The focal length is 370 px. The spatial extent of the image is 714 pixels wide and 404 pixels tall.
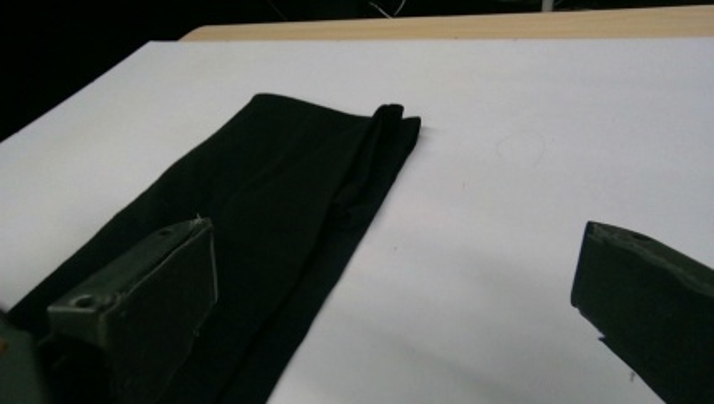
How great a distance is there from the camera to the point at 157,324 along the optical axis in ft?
0.212

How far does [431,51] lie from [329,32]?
0.214 metres

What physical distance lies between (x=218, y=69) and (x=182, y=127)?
0.120 metres

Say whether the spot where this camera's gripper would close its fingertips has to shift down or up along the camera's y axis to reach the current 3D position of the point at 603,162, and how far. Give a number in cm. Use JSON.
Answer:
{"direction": "up", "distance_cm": 3.0}

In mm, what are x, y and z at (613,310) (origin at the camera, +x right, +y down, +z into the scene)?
(57, 24, 80)

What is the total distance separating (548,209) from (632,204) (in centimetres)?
4.0

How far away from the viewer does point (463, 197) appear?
0.226 meters

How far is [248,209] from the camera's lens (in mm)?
265

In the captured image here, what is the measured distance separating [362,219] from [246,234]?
0.082 meters

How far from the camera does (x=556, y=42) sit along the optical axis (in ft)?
1.013

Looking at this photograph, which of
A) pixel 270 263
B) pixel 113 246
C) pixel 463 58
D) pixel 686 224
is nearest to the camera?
pixel 686 224

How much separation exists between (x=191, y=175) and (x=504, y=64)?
0.284m

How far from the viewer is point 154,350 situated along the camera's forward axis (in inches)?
2.49

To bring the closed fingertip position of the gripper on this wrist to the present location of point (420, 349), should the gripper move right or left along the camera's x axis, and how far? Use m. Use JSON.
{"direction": "right", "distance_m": 0.021}

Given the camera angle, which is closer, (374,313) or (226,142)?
(374,313)

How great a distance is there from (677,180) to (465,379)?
154 mm

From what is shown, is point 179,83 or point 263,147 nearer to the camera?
point 263,147

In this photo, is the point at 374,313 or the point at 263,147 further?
the point at 263,147

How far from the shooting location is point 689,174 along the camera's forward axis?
192mm

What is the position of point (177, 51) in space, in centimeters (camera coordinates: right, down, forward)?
(-27.9, -23.5, 56.8)

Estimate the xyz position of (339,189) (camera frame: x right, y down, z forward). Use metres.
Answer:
(-0.011, -0.008, 0.238)

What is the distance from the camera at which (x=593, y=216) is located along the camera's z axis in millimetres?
192

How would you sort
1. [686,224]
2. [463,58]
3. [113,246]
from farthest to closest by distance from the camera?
[463,58], [113,246], [686,224]

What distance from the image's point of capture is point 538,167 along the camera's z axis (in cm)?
22.4

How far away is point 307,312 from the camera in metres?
0.200

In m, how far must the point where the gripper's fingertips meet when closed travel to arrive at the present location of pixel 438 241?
0.106

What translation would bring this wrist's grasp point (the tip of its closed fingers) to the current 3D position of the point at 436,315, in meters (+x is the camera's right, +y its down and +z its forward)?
(0.031, 0.050, 0.069)
